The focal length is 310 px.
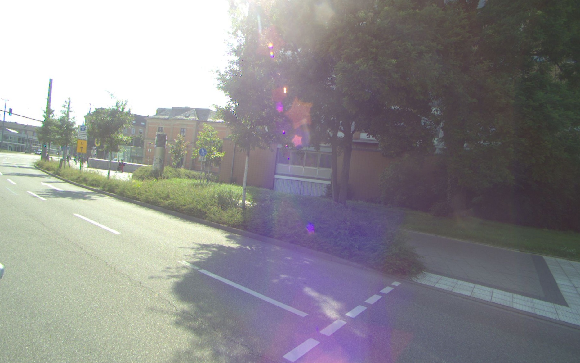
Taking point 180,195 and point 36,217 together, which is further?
point 180,195

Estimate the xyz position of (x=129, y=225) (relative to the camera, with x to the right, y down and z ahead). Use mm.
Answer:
(-4233, 1109, 8058)

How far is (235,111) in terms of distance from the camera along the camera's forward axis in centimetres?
933

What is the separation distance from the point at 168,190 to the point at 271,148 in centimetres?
509

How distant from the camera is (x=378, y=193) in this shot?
88.6ft

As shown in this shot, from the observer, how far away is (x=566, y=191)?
55.0ft

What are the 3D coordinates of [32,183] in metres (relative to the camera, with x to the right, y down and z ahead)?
(-13.48, 0.12, 16.11)

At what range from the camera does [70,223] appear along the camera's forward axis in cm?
737

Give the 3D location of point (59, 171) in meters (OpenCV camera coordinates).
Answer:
(-17.86, -0.76, 23.81)

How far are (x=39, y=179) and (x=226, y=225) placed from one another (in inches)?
675

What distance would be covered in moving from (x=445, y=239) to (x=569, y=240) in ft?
20.1

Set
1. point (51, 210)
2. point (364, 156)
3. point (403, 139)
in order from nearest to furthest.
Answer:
point (51, 210) < point (403, 139) < point (364, 156)

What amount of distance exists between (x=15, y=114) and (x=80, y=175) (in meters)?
29.1

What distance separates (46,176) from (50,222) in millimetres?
19091

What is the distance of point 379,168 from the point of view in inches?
1065

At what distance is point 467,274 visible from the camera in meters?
6.78

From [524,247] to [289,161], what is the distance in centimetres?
2181

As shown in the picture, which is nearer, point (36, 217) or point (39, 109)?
point (36, 217)

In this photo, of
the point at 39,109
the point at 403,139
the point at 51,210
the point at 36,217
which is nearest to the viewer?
the point at 36,217

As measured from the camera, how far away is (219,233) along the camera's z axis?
8592mm

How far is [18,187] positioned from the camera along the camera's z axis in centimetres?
1365

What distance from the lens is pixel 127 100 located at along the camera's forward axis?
1724cm

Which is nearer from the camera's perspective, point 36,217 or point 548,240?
point 36,217
